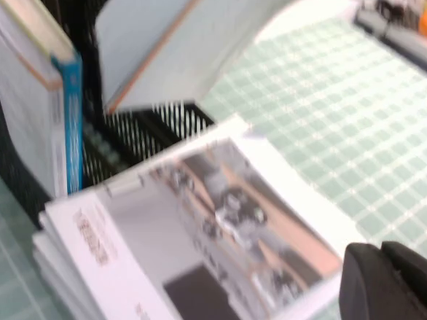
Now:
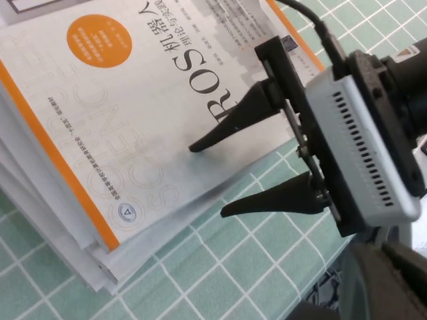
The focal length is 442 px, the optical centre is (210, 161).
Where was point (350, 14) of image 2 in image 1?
[388, 180]
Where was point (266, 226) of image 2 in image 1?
out of view
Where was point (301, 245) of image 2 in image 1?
out of view
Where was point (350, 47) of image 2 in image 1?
[391, 210]
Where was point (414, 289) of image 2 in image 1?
on the gripper
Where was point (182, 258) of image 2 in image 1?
out of view
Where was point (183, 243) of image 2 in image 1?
out of view
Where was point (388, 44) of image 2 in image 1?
out of view
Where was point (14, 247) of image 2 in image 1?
out of view
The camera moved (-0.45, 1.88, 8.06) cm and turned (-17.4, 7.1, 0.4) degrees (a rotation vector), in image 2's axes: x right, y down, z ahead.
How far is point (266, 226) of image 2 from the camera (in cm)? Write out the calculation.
Same point in image 1: out of view, so can't triangulate
Depth ≈ 46.6 cm
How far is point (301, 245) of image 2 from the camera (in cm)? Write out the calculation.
Same point in image 1: out of view, so can't triangulate
Depth ≈ 46.8 cm
